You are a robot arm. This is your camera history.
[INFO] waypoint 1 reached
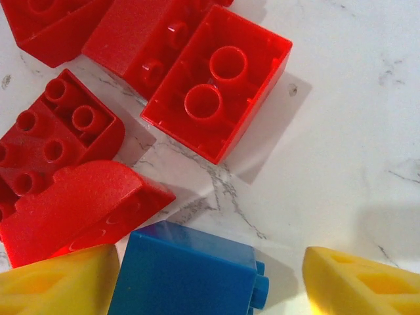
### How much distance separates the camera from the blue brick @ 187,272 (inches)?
roughly 2.9 inches

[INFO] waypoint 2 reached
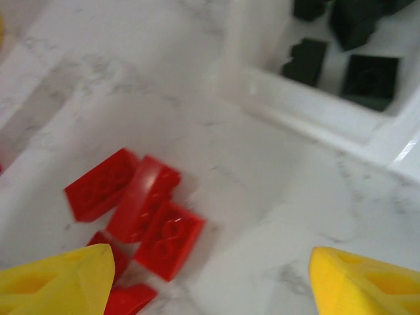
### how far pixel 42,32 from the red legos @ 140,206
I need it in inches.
roughly 10.4 inches

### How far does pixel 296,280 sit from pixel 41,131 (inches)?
roughly 10.8 inches

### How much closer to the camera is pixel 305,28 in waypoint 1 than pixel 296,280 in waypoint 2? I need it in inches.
2.7 inches

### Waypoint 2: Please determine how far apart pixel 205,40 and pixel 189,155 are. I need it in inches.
roughly 4.4 inches

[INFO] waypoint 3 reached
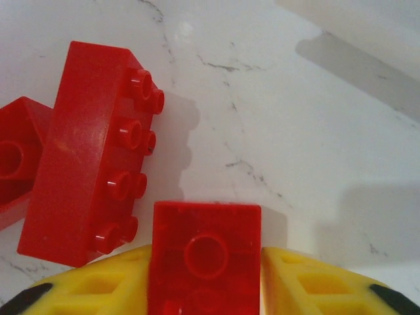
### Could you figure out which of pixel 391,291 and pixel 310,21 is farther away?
pixel 310,21

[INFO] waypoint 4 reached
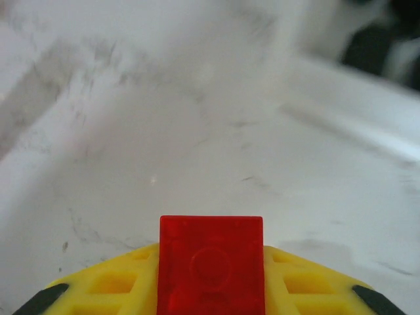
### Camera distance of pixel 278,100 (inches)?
roughly 7.1 inches

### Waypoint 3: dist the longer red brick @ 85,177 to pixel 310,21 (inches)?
roughly 4.0 inches

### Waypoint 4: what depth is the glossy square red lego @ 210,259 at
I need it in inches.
roughly 2.7 inches

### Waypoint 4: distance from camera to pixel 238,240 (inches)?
roughly 2.8 inches

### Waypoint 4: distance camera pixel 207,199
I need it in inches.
roughly 6.9 inches

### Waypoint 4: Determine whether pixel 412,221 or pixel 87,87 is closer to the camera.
pixel 412,221

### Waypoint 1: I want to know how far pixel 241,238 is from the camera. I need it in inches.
roughly 4.0 inches

